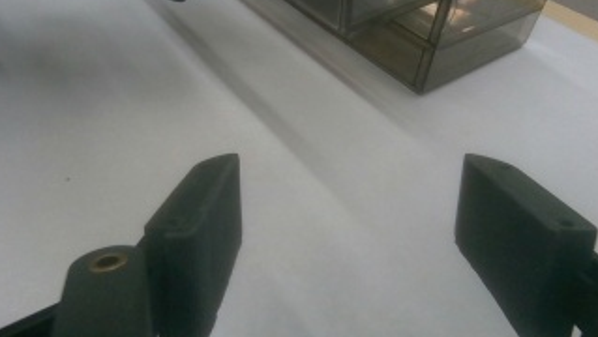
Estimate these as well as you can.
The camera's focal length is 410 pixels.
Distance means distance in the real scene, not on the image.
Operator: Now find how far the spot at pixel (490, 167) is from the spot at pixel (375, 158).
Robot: Somewhere around 14.5 cm.
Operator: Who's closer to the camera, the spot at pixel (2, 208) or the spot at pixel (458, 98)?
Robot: The spot at pixel (2, 208) is nearer the lens.
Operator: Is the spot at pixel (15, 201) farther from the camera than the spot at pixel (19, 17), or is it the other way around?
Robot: My answer is the spot at pixel (19, 17).
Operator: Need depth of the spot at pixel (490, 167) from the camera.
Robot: Somewhere near 9.2 cm.
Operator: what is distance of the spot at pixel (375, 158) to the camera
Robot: Looks like 23.6 cm.
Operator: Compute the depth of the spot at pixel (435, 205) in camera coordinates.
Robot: Depth: 21.5 cm.
